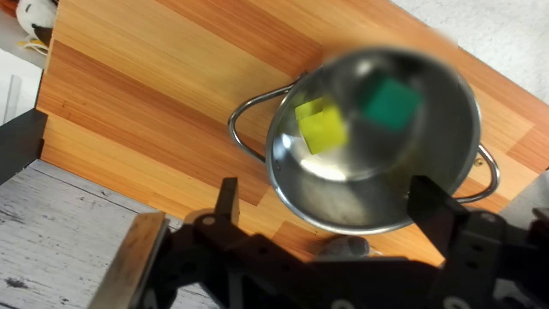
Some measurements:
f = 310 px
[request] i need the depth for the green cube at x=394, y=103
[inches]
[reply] Close to 8.9 in.
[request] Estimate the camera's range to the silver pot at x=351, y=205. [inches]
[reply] Looks like 9.0 in.
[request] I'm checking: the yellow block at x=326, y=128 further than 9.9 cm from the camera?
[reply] Yes.
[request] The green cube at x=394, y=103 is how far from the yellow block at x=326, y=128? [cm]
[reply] About 5.3 cm, straight-line.
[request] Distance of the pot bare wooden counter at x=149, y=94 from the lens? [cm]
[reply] 25.1 cm or so.
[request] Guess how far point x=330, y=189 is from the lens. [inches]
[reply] That's 9.5 in.
